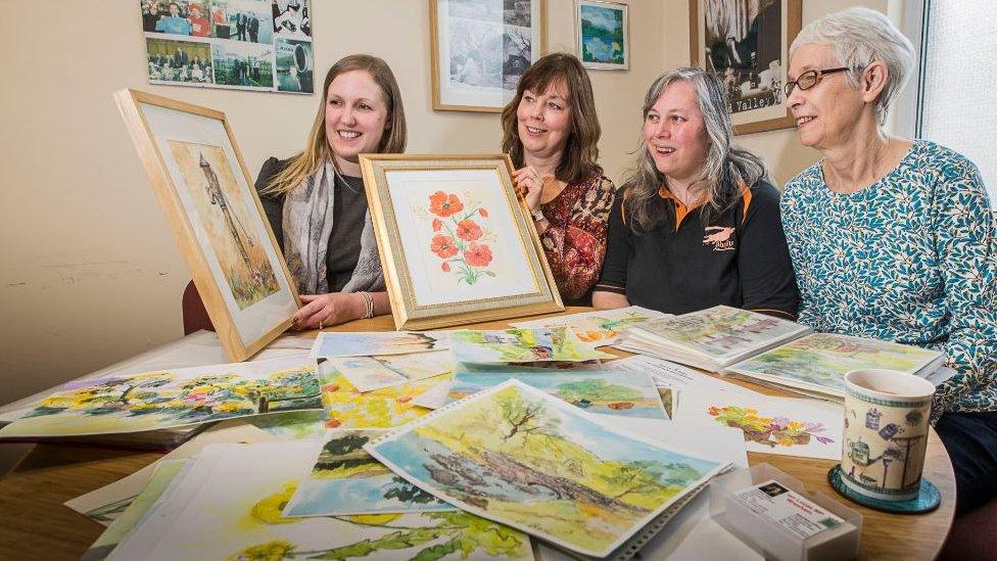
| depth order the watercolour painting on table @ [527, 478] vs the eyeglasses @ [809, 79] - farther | eyeglasses |
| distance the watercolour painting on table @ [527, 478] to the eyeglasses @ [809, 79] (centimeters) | 107.1 |
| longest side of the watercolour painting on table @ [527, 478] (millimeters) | 364 |
